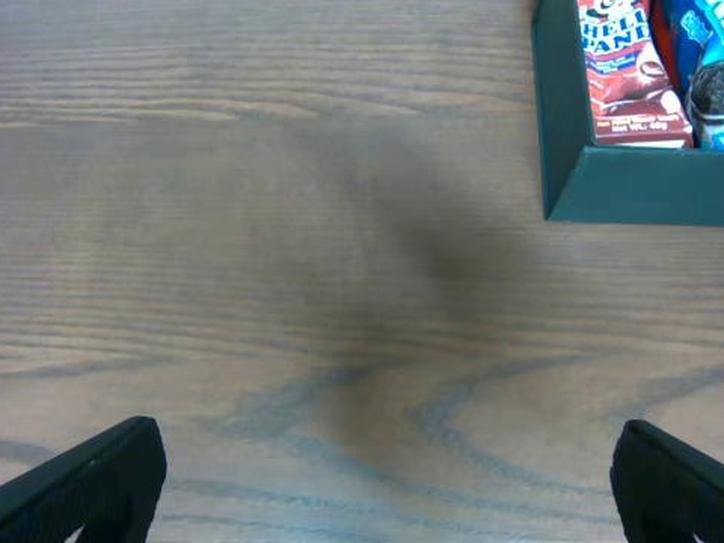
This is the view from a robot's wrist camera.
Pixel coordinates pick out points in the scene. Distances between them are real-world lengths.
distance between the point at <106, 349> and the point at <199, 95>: 0.20m
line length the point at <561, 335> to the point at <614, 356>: 0.03m
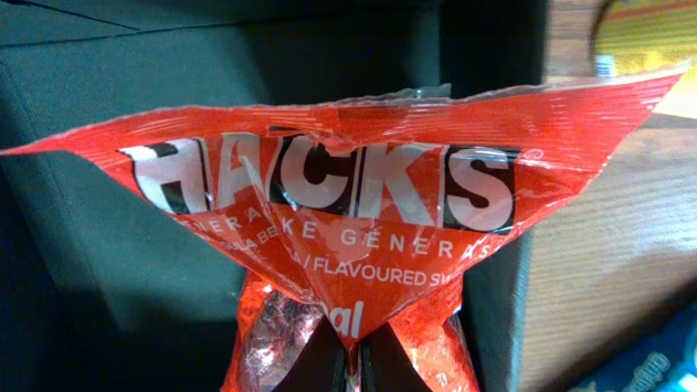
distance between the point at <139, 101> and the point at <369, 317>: 0.14m
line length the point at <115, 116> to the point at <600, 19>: 0.21m
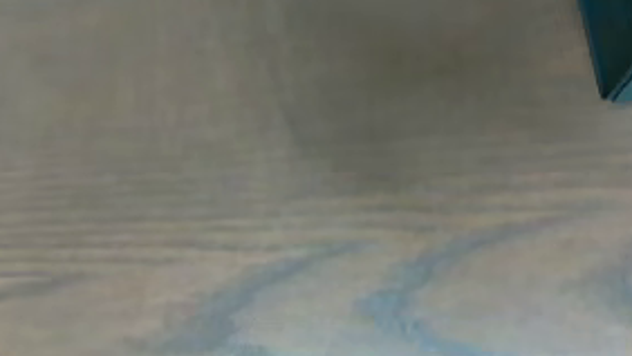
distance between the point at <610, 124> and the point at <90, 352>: 0.29m
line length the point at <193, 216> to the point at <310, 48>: 0.11m
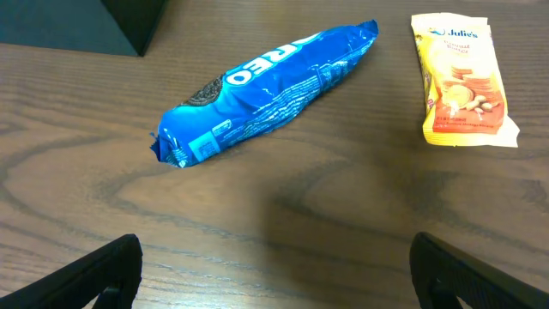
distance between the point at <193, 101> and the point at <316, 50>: 0.09m
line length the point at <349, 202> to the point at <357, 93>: 0.09m
